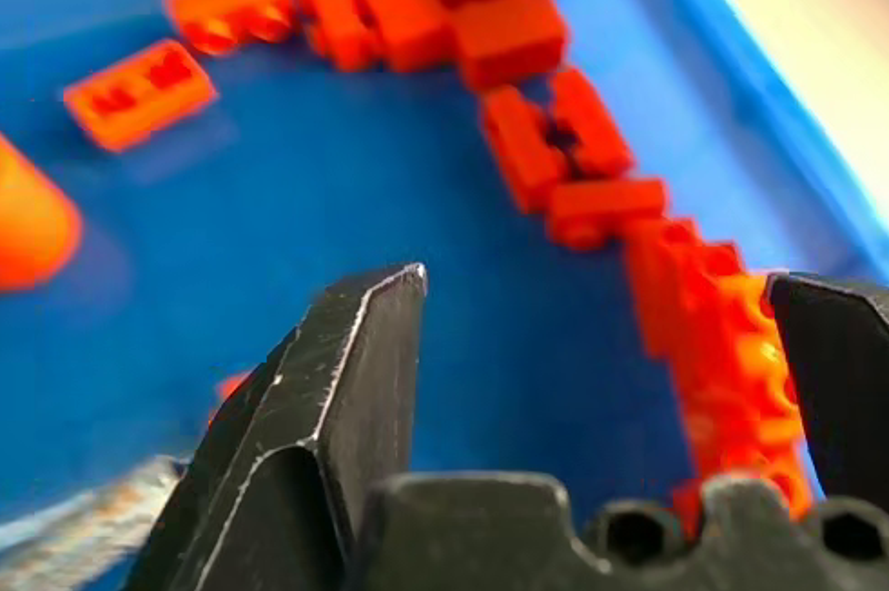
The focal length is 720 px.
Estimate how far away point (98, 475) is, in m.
0.157
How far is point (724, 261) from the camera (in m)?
0.166
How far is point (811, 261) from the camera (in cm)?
19.4
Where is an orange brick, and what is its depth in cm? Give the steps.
Position in the image: (160, 86)
Edges: (81, 126), (199, 67)
Apparent size = √((199 - 81)² + (126 - 67)²) = 132 px
True size ≈ 3.3 cm
Distance = focal length · true size / apparent size = 720 · 3.3 / 132 = 18.0 cm
